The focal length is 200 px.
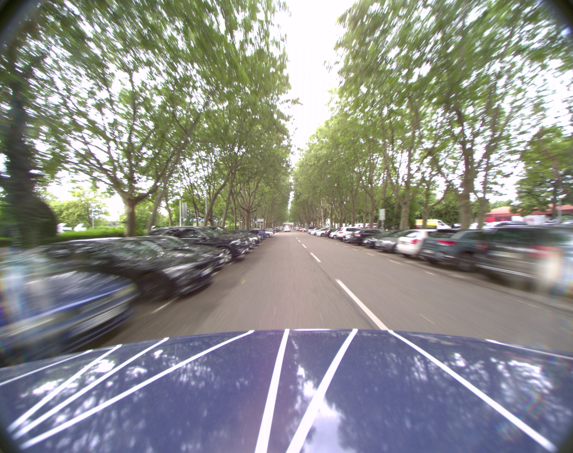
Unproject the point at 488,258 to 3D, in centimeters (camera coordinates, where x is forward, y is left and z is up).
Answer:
(570, -570, -83)

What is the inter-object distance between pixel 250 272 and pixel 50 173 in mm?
20922

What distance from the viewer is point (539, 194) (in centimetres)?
2889

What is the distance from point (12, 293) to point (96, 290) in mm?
800

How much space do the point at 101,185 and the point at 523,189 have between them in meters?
55.5

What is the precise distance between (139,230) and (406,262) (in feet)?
74.1

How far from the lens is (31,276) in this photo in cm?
312

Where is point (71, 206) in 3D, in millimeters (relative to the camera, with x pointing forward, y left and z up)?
(59640, 64202, 6500)

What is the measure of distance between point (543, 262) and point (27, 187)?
69.4 ft

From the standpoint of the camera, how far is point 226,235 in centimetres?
1229

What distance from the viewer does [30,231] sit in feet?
36.8

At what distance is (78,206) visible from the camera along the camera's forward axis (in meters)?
59.3

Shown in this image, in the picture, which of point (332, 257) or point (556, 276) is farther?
point (332, 257)

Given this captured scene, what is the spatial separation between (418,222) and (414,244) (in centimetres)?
2764

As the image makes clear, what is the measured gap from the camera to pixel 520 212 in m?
32.3

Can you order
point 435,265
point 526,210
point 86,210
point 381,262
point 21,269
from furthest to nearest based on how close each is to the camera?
point 86,210 → point 526,210 → point 381,262 → point 435,265 → point 21,269

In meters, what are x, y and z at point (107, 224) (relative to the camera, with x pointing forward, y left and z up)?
(63.85, 57.01, 1.34)

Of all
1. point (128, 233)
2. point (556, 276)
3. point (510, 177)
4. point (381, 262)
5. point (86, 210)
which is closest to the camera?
point (556, 276)

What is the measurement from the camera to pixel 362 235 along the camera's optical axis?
16737mm

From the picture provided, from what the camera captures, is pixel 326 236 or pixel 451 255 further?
pixel 326 236

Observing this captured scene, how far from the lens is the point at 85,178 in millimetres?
21473

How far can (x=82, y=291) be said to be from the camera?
118 inches
